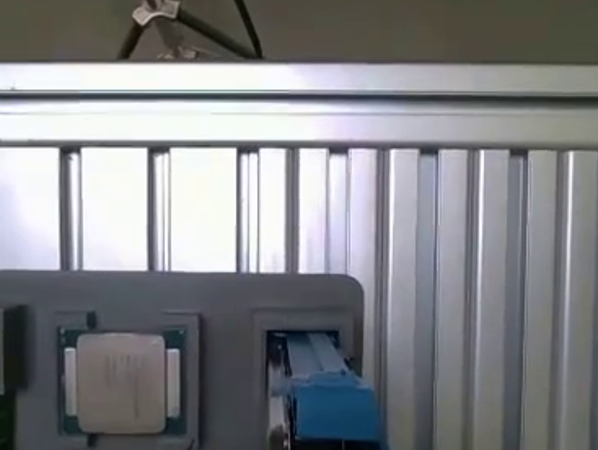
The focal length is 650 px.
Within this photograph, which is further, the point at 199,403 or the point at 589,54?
the point at 589,54

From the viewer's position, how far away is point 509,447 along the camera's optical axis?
0.941ft

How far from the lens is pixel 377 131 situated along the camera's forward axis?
11.50 inches

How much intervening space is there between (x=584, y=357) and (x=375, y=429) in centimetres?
19.8

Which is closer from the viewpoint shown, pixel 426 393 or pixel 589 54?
pixel 426 393

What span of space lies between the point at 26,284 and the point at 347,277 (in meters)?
0.139

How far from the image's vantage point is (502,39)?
3.726 ft

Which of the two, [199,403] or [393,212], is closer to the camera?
[199,403]

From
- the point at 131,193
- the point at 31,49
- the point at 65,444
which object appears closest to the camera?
the point at 65,444

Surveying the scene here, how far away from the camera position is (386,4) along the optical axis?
112.8 centimetres

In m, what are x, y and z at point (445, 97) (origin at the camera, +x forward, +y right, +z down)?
(0.296, 0.064, -0.056)

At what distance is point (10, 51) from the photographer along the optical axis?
1085 millimetres

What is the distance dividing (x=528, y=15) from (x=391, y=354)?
1.010 meters

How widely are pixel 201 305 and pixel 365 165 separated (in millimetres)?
95

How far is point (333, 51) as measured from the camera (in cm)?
111.6

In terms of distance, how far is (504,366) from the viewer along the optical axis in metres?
0.289

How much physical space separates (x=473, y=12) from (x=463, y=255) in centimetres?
94.9

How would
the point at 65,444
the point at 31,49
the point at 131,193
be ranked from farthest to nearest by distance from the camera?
the point at 31,49, the point at 131,193, the point at 65,444

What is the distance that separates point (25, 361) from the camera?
0.264 metres

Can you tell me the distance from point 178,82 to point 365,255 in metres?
0.112

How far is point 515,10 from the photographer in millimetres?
1142

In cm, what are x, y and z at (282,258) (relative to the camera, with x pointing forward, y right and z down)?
(28.5, -0.7, 1.5)

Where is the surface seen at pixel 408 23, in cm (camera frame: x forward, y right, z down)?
(112.8, 18.2, -33.5)
